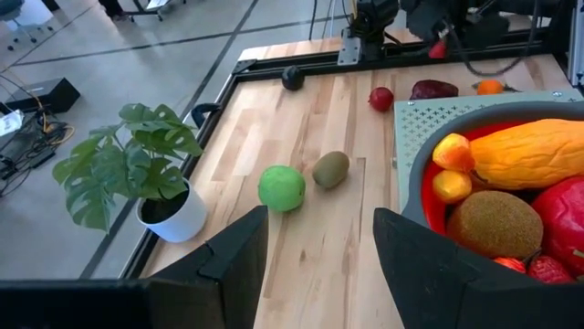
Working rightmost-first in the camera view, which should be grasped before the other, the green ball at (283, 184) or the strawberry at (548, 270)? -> the strawberry
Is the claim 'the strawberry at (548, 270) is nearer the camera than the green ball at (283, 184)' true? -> yes
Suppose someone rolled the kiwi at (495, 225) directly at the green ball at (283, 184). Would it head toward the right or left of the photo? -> left
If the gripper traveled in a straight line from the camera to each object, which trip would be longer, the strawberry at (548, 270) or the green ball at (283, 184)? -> the green ball
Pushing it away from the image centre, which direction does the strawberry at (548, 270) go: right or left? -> right
